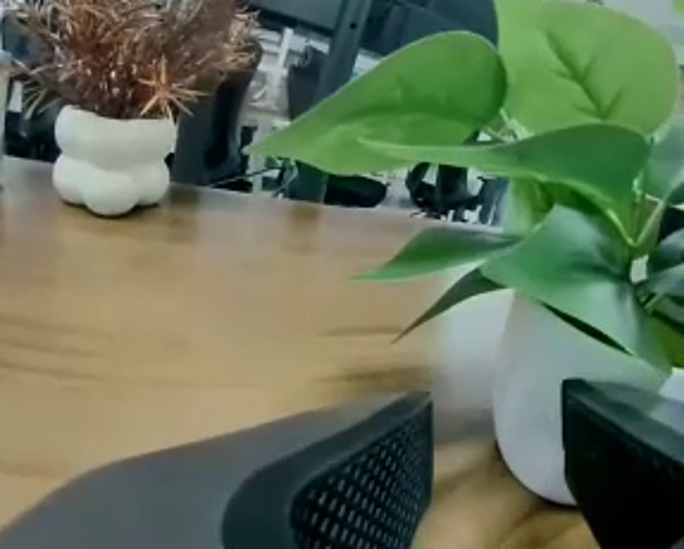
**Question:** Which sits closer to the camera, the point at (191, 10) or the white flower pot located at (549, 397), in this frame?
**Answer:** the white flower pot located at (549, 397)

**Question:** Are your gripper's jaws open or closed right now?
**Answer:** My gripper's jaws are open, with a gap between them.

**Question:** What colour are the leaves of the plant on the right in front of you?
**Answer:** Green

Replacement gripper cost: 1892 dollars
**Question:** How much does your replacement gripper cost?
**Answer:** The replacement gripper costs 1892 dollars.

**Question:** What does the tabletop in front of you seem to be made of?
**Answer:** Wood or a wood-look material

